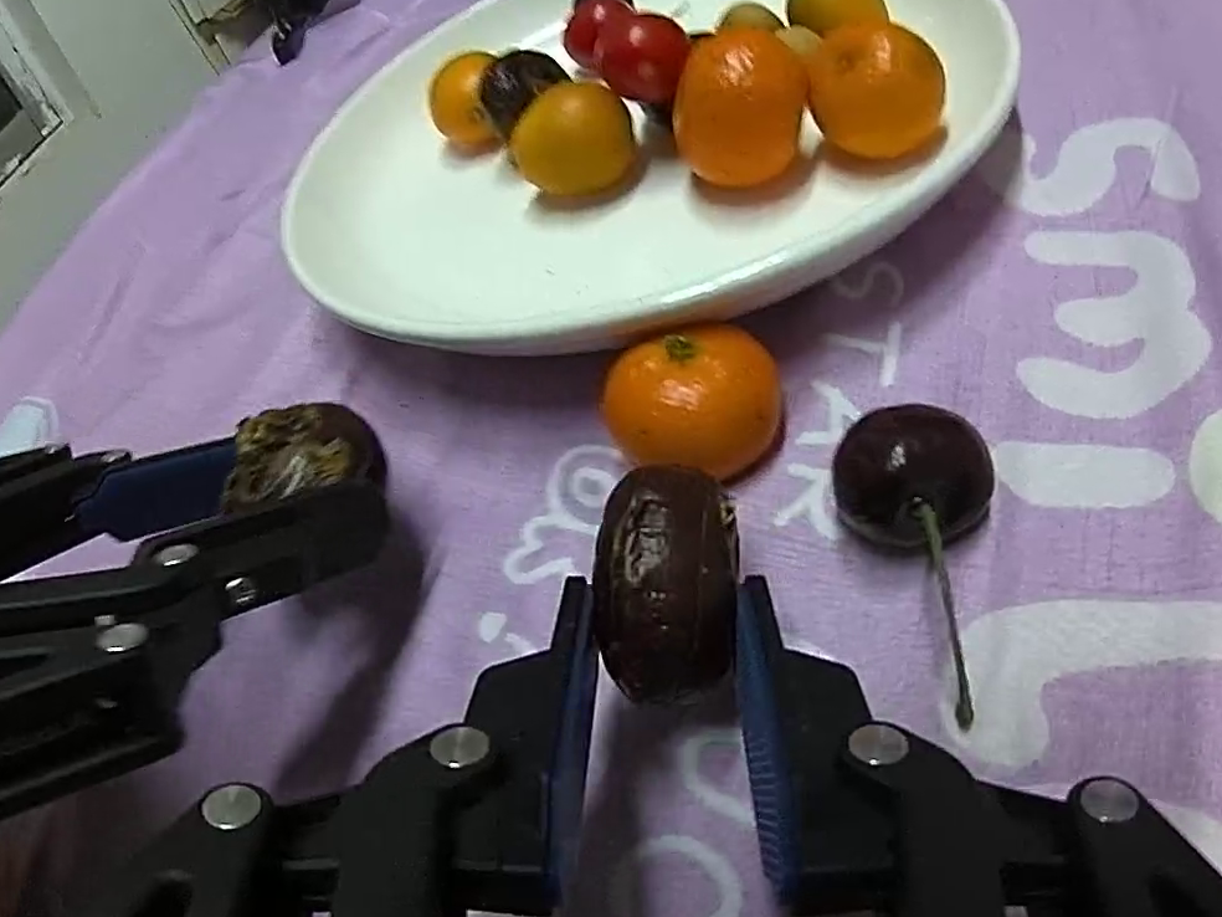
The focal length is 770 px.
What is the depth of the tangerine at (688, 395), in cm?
16.3
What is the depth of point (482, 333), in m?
0.165
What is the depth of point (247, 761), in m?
0.151
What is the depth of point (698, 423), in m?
0.154
